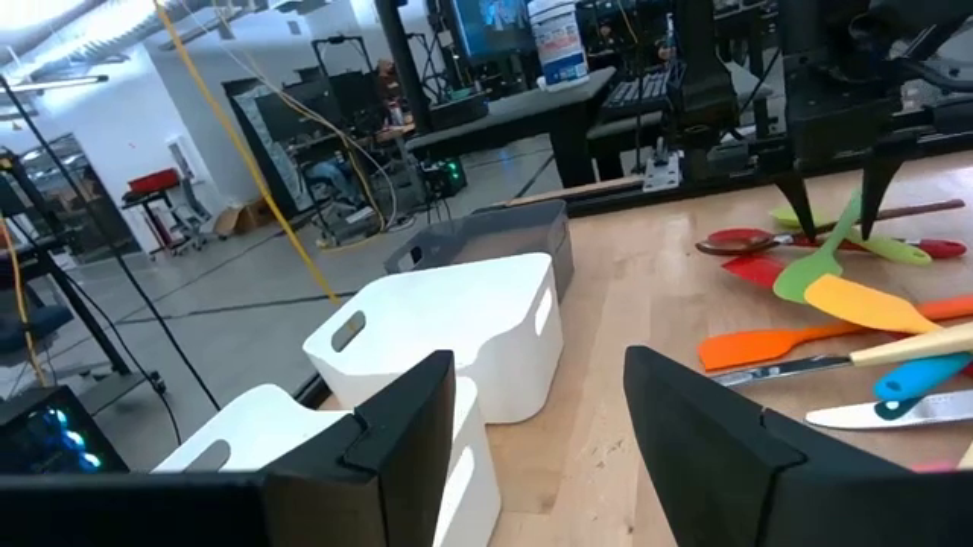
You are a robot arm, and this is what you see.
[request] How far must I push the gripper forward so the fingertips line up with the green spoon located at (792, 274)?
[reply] 26.0 cm
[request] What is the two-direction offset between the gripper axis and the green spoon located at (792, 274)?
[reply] right 22.2 cm / down 7.0 cm
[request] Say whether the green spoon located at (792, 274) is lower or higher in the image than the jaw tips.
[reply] higher
